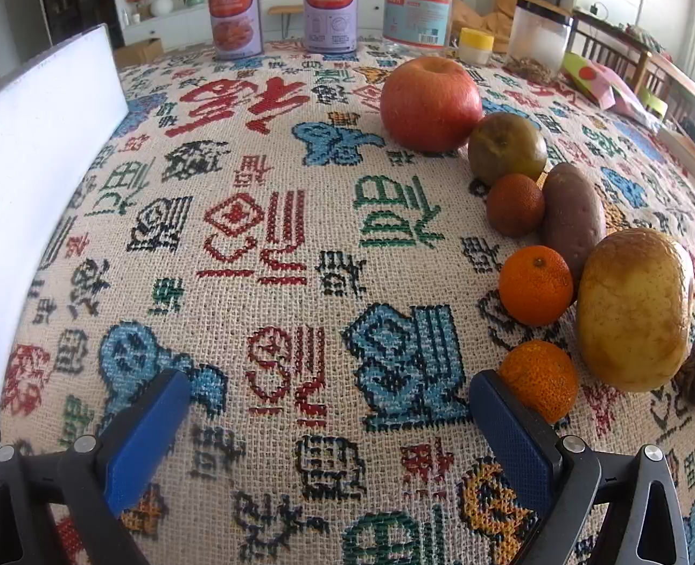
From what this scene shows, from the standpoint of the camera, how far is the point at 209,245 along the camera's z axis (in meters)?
0.145

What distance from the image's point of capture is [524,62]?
33.3cm

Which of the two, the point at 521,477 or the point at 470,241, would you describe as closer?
the point at 521,477

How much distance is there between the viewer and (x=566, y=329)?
0.416 ft

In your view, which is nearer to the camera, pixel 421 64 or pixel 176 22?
pixel 421 64

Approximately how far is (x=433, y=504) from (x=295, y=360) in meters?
0.070

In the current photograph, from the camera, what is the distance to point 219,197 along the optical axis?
0.165 m

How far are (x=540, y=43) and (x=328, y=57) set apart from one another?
29.3 centimetres

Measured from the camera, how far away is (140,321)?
120mm

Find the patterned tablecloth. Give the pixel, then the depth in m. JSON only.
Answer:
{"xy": [279, 223], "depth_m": 0.155}

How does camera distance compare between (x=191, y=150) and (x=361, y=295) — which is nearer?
(x=361, y=295)

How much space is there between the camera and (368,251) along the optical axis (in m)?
0.147

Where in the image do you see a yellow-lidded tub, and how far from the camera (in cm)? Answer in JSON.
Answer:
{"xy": [476, 46], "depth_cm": 32.3}

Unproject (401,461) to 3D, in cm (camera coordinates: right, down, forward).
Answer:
(1.8, 5.8, 9.6)

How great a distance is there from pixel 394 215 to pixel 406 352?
0.072 metres

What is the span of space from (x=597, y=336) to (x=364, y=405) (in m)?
0.089

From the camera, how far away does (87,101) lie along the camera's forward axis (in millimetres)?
167

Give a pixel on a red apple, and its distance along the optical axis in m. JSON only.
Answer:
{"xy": [431, 103], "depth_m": 0.162}

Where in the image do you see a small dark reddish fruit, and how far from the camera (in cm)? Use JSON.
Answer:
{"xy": [514, 204], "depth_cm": 14.0}

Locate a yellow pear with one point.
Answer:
[634, 309]

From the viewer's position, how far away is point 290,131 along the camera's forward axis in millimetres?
206

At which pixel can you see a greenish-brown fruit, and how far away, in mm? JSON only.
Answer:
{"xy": [506, 148], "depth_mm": 152}

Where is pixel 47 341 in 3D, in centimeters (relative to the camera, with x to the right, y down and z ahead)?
(-14.2, 2.9, 10.8)
